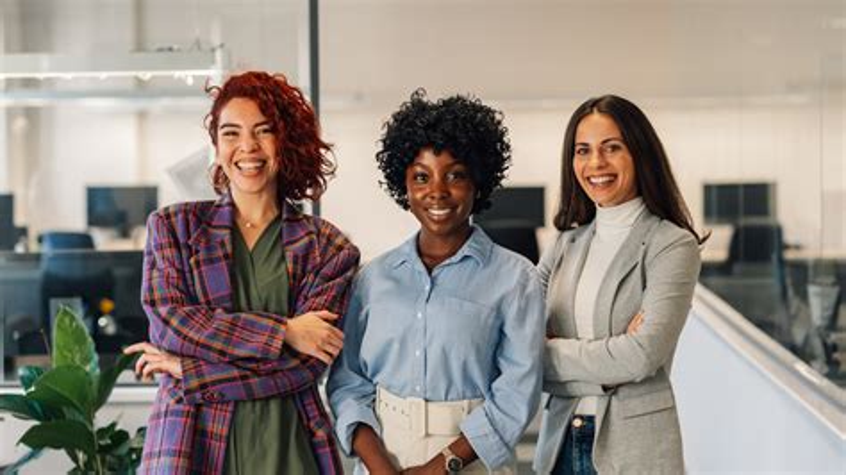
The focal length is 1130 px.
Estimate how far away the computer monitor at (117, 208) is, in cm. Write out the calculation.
Edges: (86, 207), (157, 207)
Actual size ≈ 31.6 cm
Apparent size = 157 − 86 = 71 px
Distance from the camera = focal length × actual size ÷ apparent size = 1130 × 31.6 ÷ 71 = 502.9 cm
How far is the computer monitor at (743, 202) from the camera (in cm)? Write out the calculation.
Edges: (702, 204), (774, 202)
Actual size ≈ 39.0 cm
Apparent size = √((774 − 702)² + (204 − 202)²) = 72 px
Distance from the camera = focal length × actual size ÷ apparent size = 1130 × 39.0 ÷ 72 = 612.1 cm
